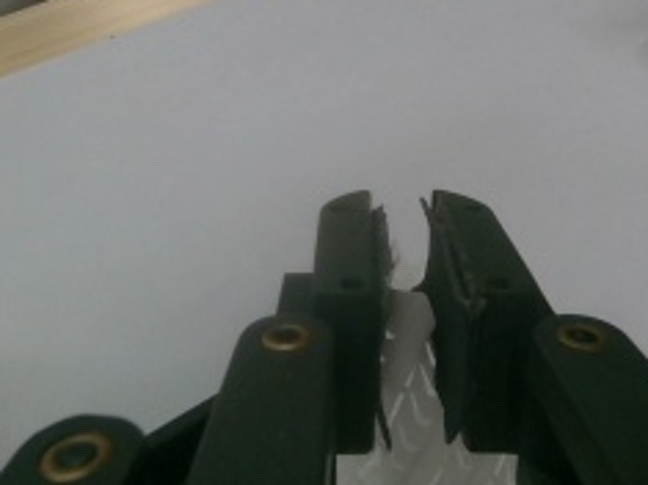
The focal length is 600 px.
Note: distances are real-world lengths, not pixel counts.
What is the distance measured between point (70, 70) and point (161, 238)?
4.52 inches

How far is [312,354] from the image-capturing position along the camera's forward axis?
6.6 cm

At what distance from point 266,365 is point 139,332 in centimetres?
11.8

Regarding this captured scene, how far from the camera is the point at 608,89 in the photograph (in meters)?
0.215

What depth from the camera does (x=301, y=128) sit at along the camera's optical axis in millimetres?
219

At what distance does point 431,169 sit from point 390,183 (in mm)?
15

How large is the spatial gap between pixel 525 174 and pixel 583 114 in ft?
0.126

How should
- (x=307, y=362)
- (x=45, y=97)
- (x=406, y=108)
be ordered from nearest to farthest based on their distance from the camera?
(x=307, y=362) < (x=406, y=108) < (x=45, y=97)

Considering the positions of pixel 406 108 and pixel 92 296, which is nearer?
pixel 92 296

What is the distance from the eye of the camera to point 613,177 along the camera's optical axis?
0.619 feet

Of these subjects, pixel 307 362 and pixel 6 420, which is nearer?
pixel 307 362

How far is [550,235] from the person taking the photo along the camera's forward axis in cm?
17.7

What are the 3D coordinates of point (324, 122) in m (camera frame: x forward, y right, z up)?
(0.220, 0.000, 0.045)

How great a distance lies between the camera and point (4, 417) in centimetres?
16.1

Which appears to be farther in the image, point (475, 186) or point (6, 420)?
point (475, 186)

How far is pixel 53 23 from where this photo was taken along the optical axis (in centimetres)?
33.1

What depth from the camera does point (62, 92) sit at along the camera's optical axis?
0.819ft

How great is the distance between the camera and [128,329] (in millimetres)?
174

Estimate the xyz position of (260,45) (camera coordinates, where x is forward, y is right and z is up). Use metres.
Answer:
(0.256, -0.027, 0.086)

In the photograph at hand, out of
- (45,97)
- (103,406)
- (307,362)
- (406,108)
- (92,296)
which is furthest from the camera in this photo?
(45,97)

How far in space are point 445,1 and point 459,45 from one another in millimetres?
35

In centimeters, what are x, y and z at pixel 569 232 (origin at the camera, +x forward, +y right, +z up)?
(17.7, 7.4, 0.3)
